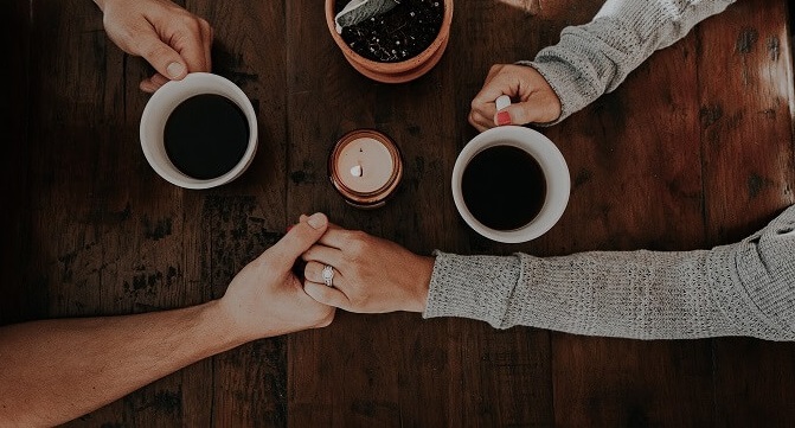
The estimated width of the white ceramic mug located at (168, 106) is 9.6 cm.
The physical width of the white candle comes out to 6.4 cm.
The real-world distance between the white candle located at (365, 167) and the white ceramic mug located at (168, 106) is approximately 17.2 cm.
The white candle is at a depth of 75.6 cm.
